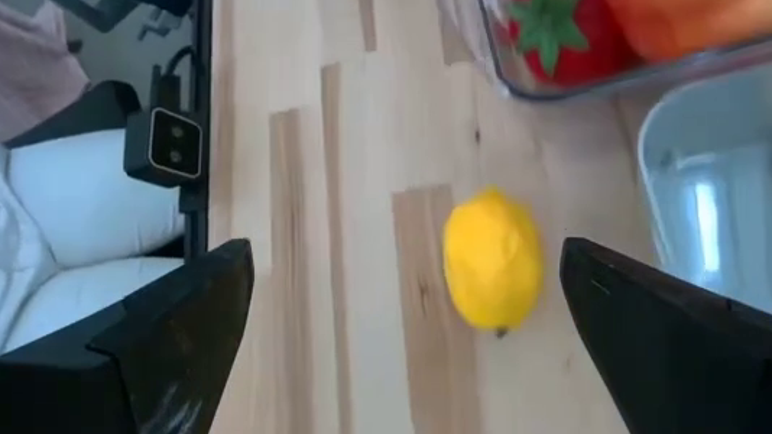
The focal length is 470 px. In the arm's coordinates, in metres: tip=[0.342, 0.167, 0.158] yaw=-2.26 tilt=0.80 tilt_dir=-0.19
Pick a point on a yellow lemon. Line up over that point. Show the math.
Yellow lemon: pixel (492, 242)
Spot straight below the gripper: (501, 300)
Gap right in the image ≈ -0.001 m
Gap up in the image ≈ 0.025 m
Image right, in the arm's axes = (cos(yaw), sin(yaw)) = (cos(-2.26), sin(-2.26)) = (-0.636, -0.772)
Image up, in the arm's axes = (-sin(yaw), cos(yaw)) = (0.772, -0.636)
Move = gap right * image right + gap up * image up = -0.001 * (-0.636, -0.772) + 0.025 * (0.772, -0.636) = (0.020, -0.015) m
Goal = tip + move = (0.342, 0.167) + (0.020, -0.015) = (0.362, 0.152) m
Length of the move = sqrt(0.020^2 + (-0.015)^2) = 0.025 m
Lined up before moving (within 0.02 m)? 0.025 >= 0.02, so no
